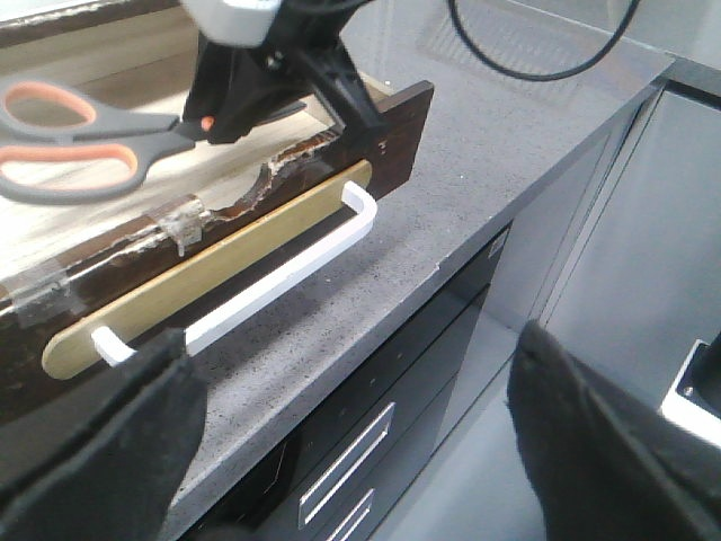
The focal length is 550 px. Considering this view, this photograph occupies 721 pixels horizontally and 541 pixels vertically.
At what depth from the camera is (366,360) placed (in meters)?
0.474

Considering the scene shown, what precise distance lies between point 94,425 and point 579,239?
119.0 cm

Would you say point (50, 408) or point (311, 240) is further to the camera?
point (311, 240)

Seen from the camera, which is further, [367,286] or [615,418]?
[367,286]

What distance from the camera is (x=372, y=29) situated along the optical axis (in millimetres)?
846

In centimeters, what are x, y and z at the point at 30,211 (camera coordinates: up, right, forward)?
(1.9, -18.6, 31.3)

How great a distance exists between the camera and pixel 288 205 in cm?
29.0

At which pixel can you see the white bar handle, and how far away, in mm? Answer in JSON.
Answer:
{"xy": [270, 277], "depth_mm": 263}

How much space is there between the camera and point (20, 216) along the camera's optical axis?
12.21 inches

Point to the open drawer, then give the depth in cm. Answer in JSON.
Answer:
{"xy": [125, 254], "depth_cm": 22.3}

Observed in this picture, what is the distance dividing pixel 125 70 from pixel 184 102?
2.32 inches

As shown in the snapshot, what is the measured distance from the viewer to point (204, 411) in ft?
0.346

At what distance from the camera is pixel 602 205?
1086mm

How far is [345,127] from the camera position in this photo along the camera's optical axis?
0.274 metres

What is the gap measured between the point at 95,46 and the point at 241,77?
7.14 inches

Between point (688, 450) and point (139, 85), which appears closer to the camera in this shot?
point (688, 450)

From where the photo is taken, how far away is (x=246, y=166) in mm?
366

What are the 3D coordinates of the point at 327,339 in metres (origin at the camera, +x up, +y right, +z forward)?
(-0.072, -0.026, 0.421)

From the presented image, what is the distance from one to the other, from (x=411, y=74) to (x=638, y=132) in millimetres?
469
